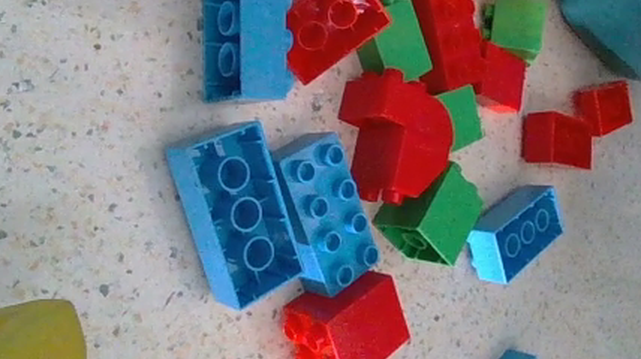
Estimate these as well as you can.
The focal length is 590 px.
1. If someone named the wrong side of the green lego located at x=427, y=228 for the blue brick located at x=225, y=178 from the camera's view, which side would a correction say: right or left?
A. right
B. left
B. left
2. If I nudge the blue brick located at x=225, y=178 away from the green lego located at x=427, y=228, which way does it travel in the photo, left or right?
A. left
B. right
A. left
